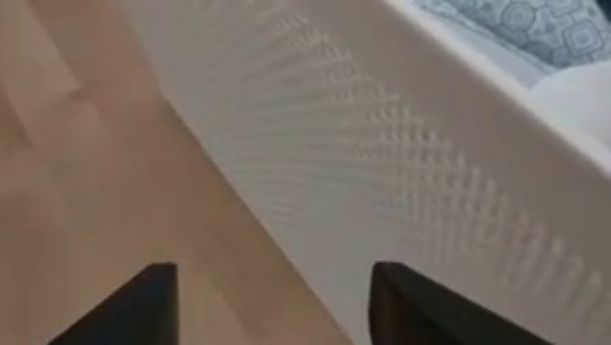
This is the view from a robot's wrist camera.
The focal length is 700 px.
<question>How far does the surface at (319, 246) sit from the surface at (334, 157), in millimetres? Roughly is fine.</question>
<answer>83</answer>
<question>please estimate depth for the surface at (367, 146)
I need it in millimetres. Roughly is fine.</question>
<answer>174</answer>
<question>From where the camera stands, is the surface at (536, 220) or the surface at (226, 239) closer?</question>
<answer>surface at (536, 220)</answer>
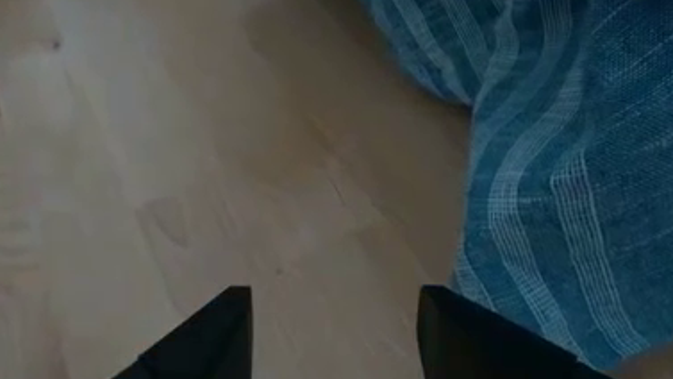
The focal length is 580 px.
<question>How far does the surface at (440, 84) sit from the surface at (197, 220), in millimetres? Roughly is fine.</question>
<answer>119</answer>
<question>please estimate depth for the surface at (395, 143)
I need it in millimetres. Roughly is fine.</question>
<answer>250</answer>
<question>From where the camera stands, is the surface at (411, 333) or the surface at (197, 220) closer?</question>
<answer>surface at (411, 333)</answer>
